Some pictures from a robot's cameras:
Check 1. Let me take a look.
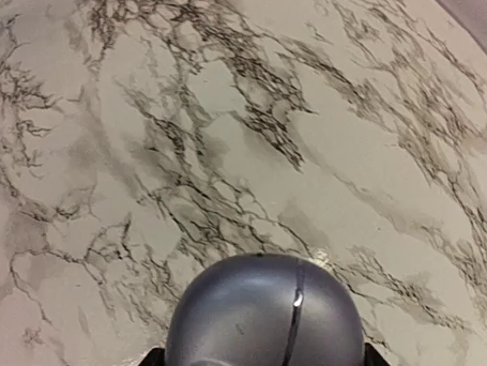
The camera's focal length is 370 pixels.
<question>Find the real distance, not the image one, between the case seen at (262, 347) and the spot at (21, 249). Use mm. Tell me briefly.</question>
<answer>Close to 238mm.</answer>
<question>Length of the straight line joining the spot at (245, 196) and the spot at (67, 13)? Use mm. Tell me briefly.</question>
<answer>Close to 268mm.</answer>
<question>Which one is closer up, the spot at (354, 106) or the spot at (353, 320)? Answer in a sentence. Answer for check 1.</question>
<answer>The spot at (353, 320) sits closer.</answer>
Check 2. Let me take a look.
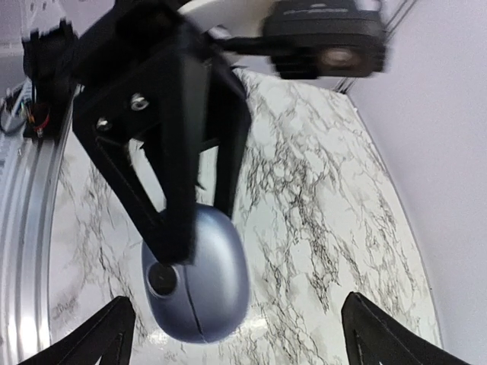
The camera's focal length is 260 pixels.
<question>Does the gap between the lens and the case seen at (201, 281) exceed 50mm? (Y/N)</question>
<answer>Y</answer>
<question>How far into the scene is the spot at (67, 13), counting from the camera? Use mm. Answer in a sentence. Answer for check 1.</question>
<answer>It's roughly 326mm from the lens.</answer>
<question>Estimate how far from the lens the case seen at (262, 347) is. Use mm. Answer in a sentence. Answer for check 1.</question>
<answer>Its depth is about 70mm.</answer>
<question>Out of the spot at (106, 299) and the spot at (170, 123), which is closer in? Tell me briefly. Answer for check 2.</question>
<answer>Going with the spot at (170, 123).</answer>
